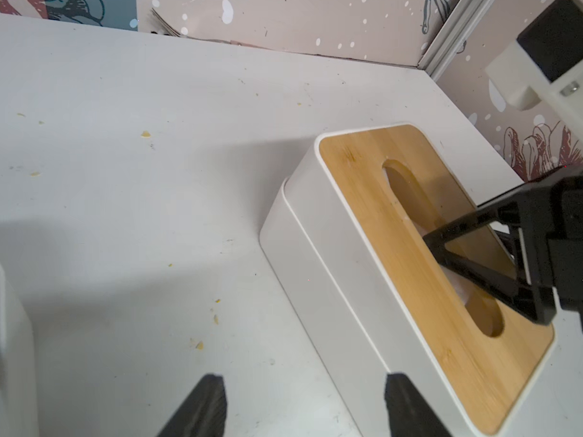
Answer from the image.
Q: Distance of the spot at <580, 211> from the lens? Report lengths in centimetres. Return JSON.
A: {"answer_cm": 14.1}
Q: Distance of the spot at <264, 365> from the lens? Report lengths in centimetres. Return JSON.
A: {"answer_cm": 21.9}
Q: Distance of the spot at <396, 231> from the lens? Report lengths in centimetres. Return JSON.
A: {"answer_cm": 19.3}
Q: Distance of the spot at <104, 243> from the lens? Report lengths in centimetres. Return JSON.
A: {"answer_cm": 22.7}
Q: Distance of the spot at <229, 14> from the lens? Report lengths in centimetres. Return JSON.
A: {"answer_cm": 44.5}
